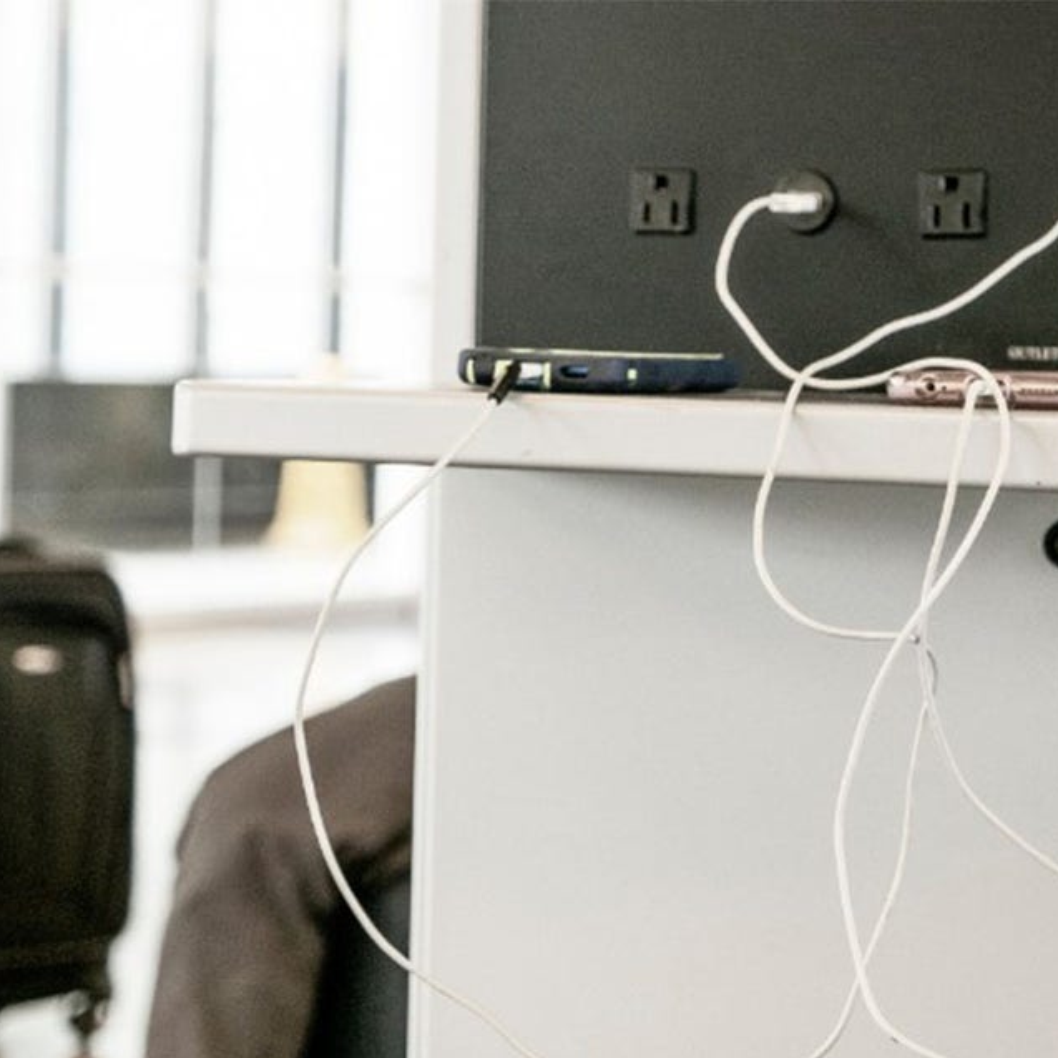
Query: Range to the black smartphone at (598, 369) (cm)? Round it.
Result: 236 centimeters
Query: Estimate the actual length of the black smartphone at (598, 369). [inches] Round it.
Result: 6 inches
